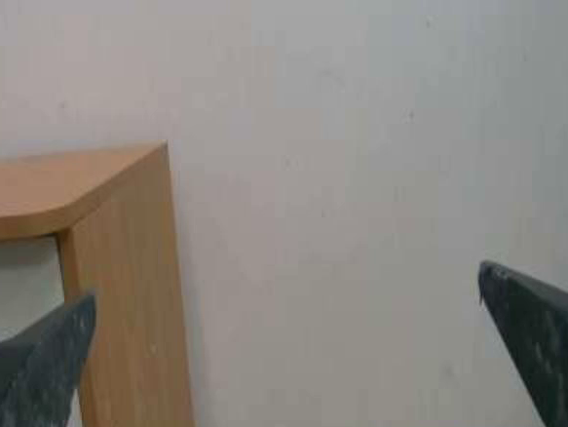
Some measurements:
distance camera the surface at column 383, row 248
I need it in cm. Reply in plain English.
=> The estimated depth of the surface at column 383, row 248 from the camera is 70.2 centimetres.
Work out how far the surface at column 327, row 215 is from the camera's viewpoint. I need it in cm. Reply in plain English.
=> Seen from the camera, the surface at column 327, row 215 lies at a depth of 69.2 centimetres.
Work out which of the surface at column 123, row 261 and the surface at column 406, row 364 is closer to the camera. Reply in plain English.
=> Comparing the surface at column 123, row 261 and the surface at column 406, row 364, the smaller distance from the camera belongs to the surface at column 123, row 261.
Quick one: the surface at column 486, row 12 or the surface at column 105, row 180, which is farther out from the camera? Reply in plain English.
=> Comparing how far the surface at column 105, row 180 and the surface at column 486, row 12 are from the camera, the farther is the surface at column 486, row 12.
